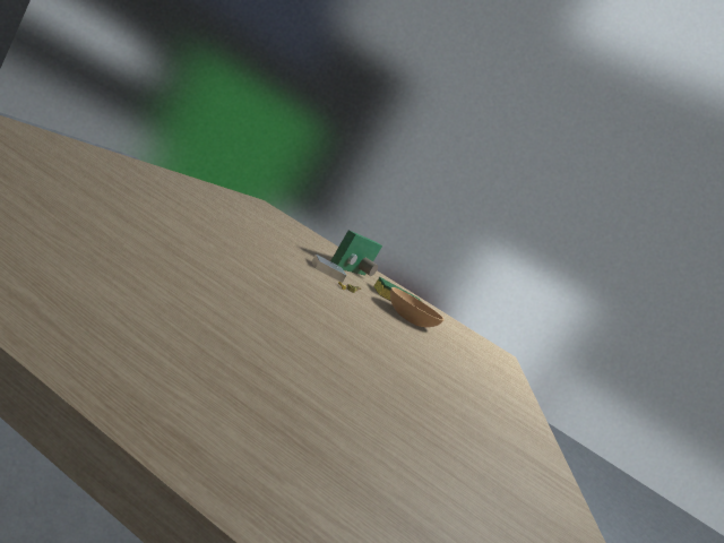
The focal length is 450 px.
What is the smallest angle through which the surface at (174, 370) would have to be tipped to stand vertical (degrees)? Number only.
90
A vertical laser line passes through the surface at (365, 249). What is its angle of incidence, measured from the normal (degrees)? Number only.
90
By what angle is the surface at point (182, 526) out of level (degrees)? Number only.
90
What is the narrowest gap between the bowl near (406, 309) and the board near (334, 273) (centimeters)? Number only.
9.4
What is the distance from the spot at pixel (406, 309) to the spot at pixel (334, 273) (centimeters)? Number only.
15.4
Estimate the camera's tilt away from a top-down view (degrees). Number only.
82
